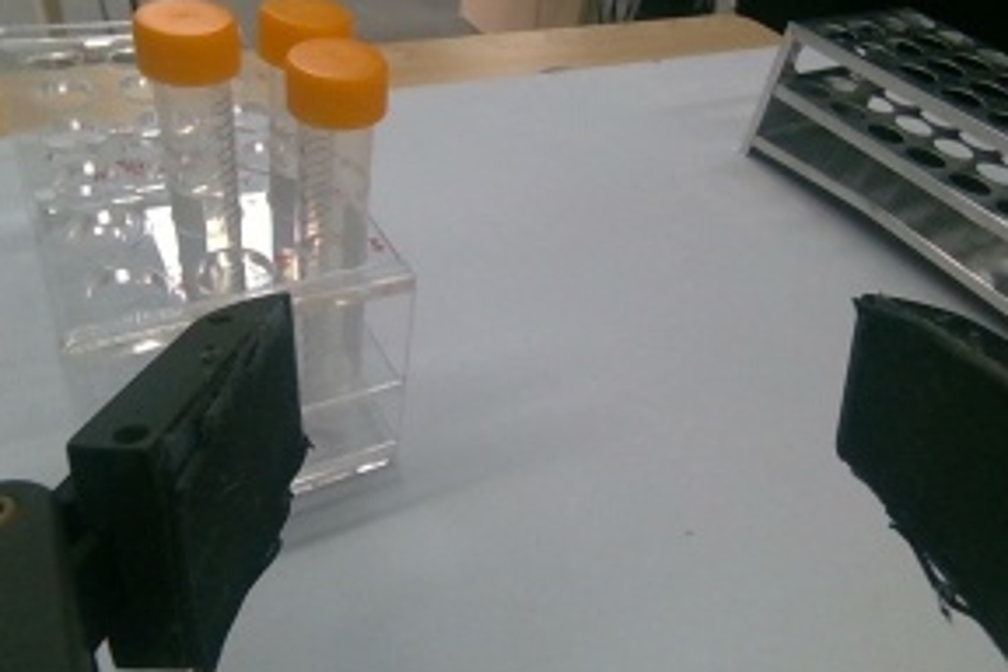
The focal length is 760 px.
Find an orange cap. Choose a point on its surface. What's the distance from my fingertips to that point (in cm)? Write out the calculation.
Where the fingertips would meet: pixel (560, 342), depth: about 11.2 cm
Orange cap: pixel (187, 36), depth: about 15.2 cm
Ahead = object depth - fingertip depth = 15.2 - 11.2 = 4.0 cm
Right of the fingertips: about -7.1 cm
Down from the fingertips: about -6.1 cm
Distance = sqrt(ahead^2 + right^2 + down^2) = sqrt(4.0^2 + (-7.1)^2 + (-6.1)^2) = 10.2 cm
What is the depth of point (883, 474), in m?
0.09
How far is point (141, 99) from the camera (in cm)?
23.2
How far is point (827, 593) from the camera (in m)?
0.22
